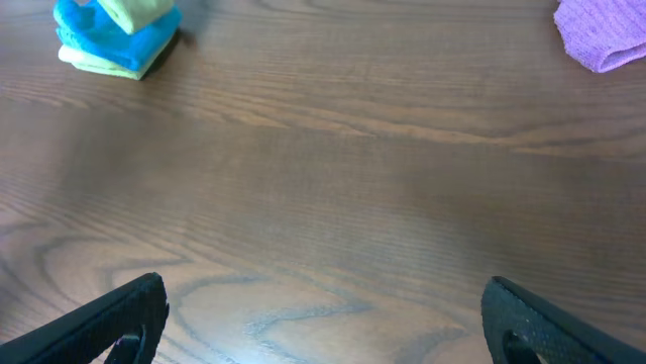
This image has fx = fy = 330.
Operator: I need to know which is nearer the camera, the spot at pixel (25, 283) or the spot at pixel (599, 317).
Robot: the spot at pixel (599, 317)
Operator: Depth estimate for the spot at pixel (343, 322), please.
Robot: 29 cm
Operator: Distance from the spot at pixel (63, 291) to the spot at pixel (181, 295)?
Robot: 15 cm
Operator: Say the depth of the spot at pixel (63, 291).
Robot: 37 cm
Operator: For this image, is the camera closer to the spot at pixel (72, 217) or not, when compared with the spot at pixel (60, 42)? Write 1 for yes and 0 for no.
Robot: 1
